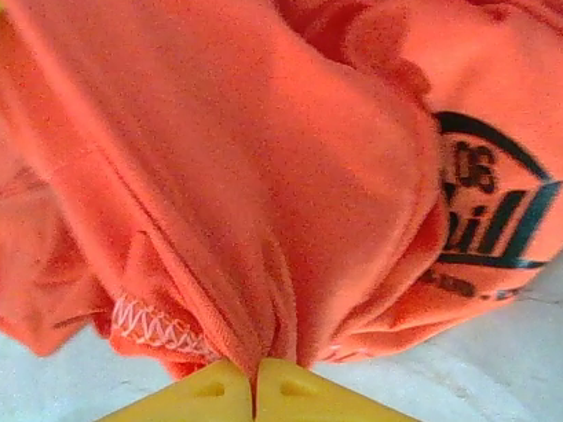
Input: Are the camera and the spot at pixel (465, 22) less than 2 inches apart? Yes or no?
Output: No
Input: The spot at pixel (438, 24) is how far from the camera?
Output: Approximately 5.0 inches
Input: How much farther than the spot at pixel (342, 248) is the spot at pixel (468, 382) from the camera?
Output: Approximately 1.6 inches
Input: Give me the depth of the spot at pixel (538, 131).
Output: Approximately 4.8 inches
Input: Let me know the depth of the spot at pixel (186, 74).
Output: Approximately 4.6 inches
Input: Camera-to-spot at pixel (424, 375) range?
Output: Approximately 6.4 inches
